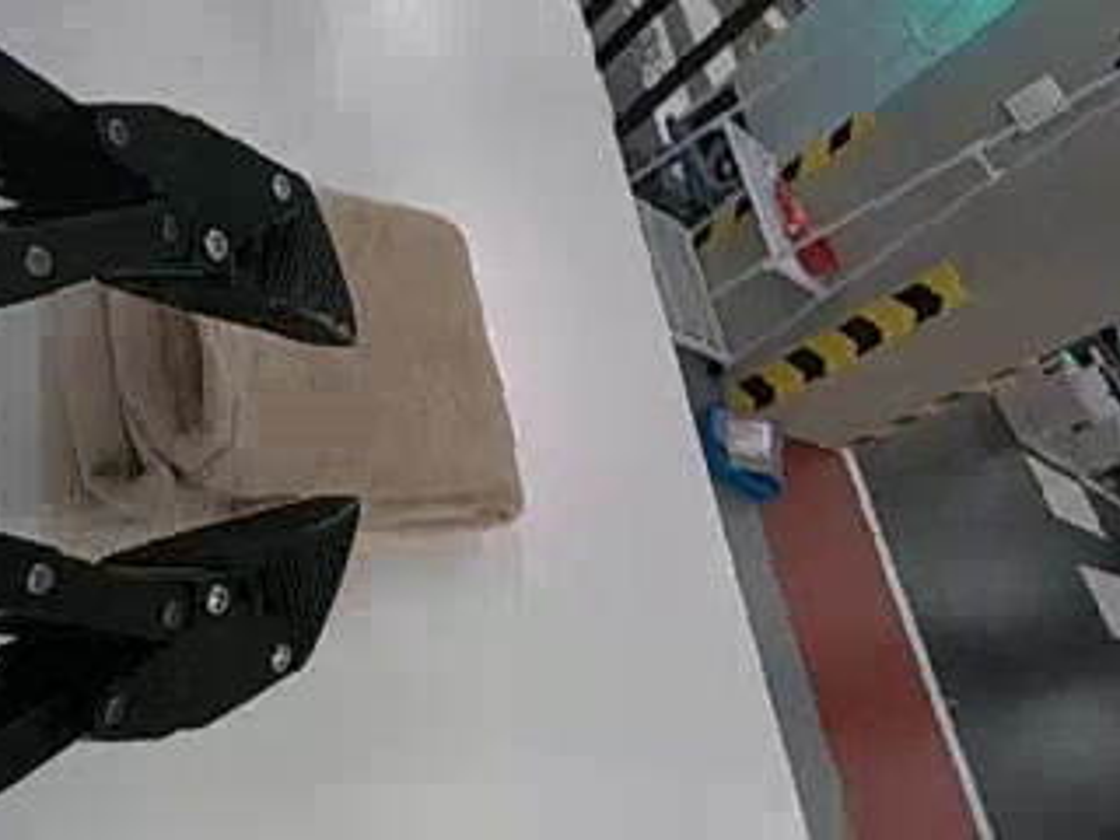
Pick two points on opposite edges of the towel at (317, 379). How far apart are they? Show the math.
Physical span ≈ 19.3 cm
Edges: (66, 434), (487, 342)
Apparent span = √((487 - 66)² + (434 - 342)²) = 431 px
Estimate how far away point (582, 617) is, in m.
0.433
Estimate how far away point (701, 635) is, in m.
0.508
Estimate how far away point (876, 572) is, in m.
2.923
